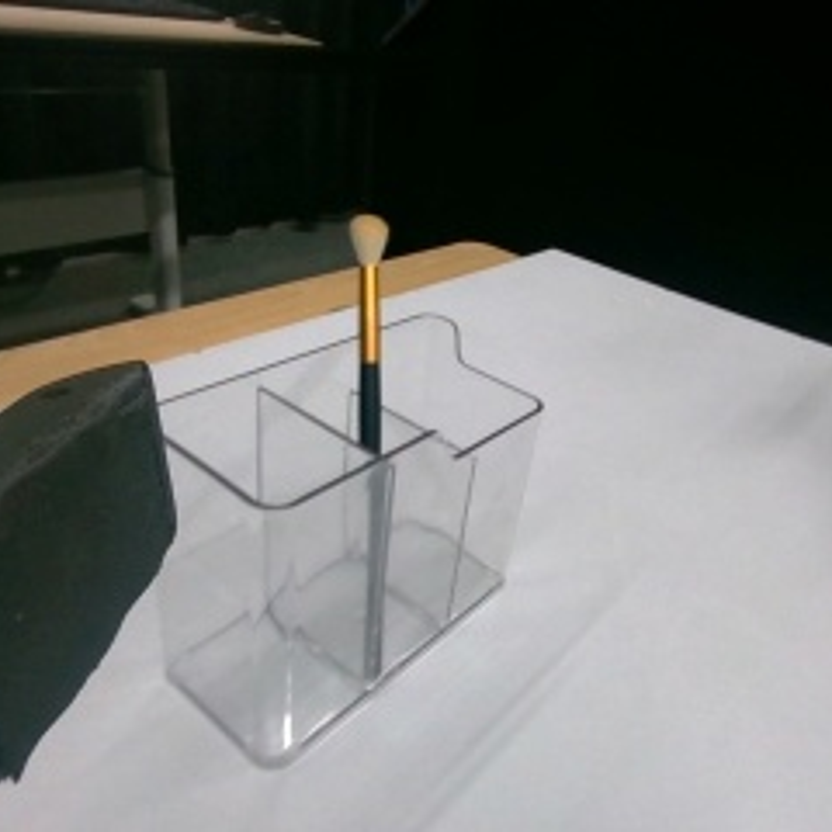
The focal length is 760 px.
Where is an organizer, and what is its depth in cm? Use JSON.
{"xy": [344, 546], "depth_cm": 21.0}
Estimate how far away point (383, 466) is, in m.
0.21
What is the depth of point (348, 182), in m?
2.83
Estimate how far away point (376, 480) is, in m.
0.21
